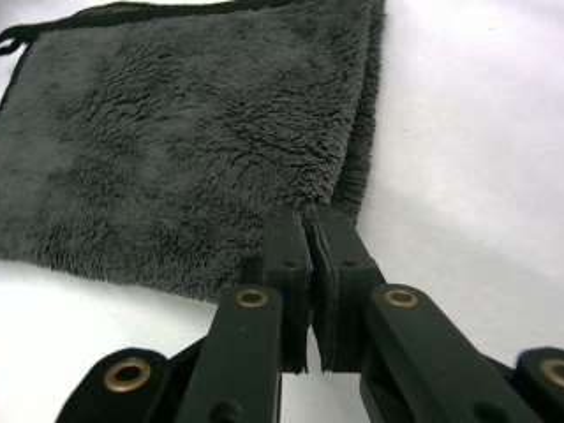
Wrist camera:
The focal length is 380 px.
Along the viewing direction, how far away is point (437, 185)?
14.2 centimeters
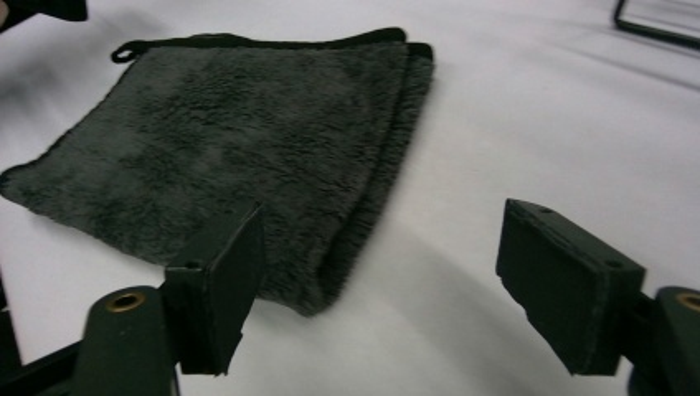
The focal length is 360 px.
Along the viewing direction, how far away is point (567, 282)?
7.2 centimeters
